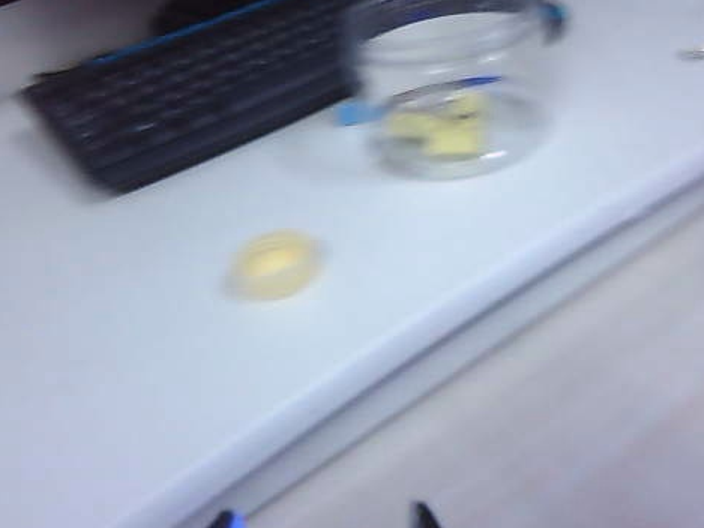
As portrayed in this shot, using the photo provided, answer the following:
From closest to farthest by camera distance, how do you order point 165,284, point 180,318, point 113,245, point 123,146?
point 180,318, point 165,284, point 113,245, point 123,146

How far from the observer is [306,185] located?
0.350 m

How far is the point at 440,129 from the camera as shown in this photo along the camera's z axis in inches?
12.32

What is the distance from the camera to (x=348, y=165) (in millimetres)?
357

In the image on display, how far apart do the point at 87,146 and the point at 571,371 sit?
0.280 metres

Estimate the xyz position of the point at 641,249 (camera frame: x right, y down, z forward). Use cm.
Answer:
(14.6, -0.7, 33.6)

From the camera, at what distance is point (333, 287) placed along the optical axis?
27.8 centimetres

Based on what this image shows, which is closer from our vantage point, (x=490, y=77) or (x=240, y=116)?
(x=490, y=77)

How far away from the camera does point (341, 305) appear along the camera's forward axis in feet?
0.880

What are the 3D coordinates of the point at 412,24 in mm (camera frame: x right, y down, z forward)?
(33, -133, 374)

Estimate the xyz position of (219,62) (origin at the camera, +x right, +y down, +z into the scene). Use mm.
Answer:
(-84, -129, 442)

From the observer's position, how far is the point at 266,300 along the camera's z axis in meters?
0.280

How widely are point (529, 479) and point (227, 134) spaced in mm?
249

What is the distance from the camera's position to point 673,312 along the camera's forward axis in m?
0.306

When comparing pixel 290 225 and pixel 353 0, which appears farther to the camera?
pixel 353 0

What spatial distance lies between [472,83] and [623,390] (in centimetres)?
14.7

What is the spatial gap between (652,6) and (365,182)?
0.834 ft

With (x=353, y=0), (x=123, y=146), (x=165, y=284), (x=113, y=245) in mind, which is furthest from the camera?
(x=353, y=0)

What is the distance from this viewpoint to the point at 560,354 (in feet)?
0.986

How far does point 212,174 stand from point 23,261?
0.336 ft

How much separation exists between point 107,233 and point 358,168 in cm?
13.0

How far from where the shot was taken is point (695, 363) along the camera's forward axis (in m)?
0.281

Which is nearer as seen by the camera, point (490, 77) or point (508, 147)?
point (490, 77)
